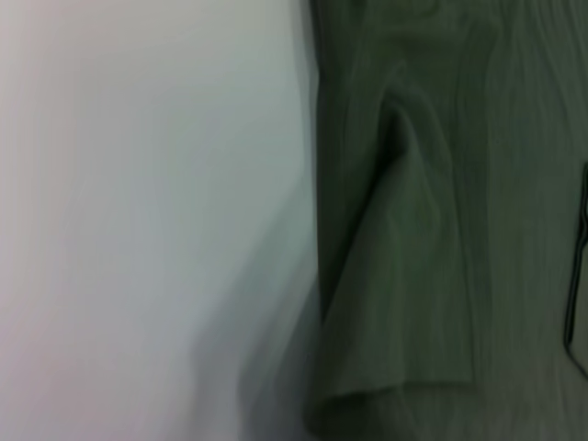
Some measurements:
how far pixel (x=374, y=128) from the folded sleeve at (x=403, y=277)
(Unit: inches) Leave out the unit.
2.5
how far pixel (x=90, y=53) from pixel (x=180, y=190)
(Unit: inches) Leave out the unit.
1.7
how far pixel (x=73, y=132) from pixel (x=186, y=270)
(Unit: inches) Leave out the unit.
1.9
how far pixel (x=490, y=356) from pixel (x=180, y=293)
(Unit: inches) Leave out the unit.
7.9
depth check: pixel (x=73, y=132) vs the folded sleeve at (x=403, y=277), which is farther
folded sleeve at (x=403, y=277)
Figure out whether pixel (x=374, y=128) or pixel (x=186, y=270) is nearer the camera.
pixel (x=186, y=270)
